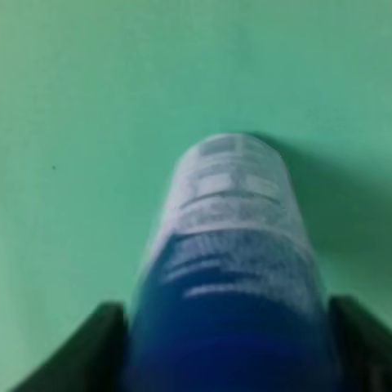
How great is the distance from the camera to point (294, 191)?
22.1cm

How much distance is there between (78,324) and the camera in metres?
0.257

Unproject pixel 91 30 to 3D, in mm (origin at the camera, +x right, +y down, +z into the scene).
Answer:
(-44, -70, 210)

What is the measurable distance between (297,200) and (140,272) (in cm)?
8.4

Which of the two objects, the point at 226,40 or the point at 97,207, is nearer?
the point at 226,40

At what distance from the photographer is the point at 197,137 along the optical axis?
22.0cm

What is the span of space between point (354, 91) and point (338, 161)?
0.030m

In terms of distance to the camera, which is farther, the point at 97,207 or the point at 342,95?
the point at 97,207

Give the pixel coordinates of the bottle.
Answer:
[234,245]

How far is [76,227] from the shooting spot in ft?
0.786

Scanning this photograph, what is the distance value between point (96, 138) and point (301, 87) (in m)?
0.093

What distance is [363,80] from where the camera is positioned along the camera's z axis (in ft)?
0.672

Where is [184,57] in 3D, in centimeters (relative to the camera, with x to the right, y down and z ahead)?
(-0.5, -5.9, 20.9)

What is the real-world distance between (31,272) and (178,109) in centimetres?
11.2

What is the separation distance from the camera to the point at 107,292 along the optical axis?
24.9 centimetres

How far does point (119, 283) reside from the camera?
24.7 cm

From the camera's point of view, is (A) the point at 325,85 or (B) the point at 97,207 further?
(B) the point at 97,207

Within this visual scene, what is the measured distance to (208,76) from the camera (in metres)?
0.211
